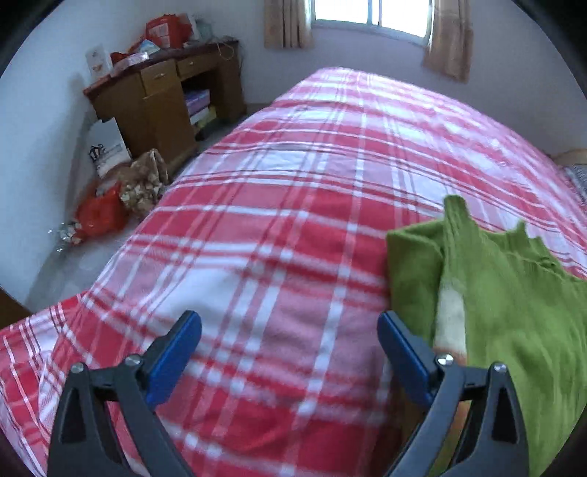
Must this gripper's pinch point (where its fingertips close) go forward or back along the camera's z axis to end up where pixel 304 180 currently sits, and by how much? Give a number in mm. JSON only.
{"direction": "forward", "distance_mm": 58}

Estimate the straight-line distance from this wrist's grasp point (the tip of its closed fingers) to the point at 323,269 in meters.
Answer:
0.032

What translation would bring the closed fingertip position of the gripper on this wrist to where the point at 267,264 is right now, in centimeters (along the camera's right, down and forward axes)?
(-1.2, -2.6, 0.7)

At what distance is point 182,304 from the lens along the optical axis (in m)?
0.121

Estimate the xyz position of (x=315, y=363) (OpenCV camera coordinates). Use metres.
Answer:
(0.014, 0.057, 0.101)

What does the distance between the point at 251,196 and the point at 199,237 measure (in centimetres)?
5.5

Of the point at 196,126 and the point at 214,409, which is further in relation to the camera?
the point at 196,126

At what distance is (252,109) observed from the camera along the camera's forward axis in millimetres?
1736

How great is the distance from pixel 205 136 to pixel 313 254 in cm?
167.9

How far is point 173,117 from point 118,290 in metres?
1.285

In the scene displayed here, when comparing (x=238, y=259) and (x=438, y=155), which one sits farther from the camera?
(x=438, y=155)

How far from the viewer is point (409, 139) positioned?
262 millimetres

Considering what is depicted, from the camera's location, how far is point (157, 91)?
31.75 inches

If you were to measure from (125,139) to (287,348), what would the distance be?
159.0 centimetres

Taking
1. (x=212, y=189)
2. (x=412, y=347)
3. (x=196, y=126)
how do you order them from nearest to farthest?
(x=412, y=347) → (x=212, y=189) → (x=196, y=126)

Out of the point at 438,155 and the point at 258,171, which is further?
the point at 438,155

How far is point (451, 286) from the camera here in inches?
3.77

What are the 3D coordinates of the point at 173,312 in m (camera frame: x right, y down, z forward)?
(-0.068, 0.037, 0.118)

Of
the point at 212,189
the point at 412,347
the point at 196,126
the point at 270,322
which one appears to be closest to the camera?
the point at 412,347

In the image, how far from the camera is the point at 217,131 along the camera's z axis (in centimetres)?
153.0

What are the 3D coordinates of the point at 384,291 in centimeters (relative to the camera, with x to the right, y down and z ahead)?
(5.8, 2.5, 12.4)

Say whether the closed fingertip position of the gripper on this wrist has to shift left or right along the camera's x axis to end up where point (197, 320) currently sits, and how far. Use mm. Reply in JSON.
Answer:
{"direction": "left", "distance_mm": 46}

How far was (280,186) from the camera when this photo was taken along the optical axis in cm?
18.5

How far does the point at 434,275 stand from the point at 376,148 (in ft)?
0.619

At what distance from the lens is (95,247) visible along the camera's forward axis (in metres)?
0.895

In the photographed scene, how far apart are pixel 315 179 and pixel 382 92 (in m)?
0.528

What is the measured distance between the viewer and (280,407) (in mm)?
88
